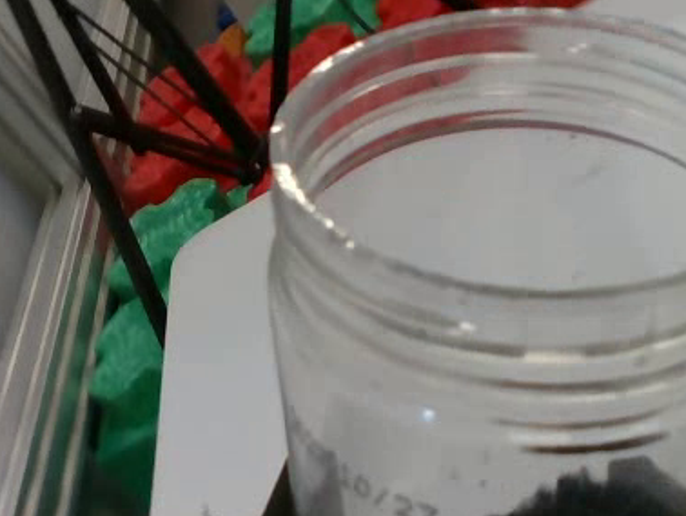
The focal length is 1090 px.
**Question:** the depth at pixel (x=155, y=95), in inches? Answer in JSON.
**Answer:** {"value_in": 47.6}

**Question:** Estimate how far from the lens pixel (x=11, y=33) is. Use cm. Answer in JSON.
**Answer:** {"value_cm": 108.5}

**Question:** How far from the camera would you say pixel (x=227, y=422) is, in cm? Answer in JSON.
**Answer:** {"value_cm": 62.0}

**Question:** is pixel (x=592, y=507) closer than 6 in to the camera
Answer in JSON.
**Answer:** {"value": true}

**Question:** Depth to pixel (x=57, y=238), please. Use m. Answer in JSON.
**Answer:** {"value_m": 0.992}

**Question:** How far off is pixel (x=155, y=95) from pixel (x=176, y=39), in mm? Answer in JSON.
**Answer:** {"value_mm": 336}

